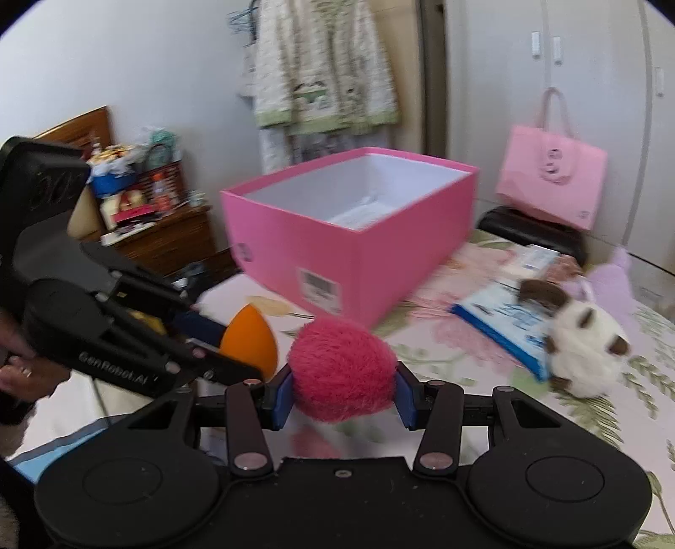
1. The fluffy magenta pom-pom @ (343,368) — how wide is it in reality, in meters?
about 0.046m
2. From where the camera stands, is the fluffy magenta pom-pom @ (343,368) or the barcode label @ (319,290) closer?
the fluffy magenta pom-pom
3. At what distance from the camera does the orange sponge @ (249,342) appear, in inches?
about 7.6in
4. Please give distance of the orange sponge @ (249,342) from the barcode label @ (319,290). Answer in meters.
about 0.108m
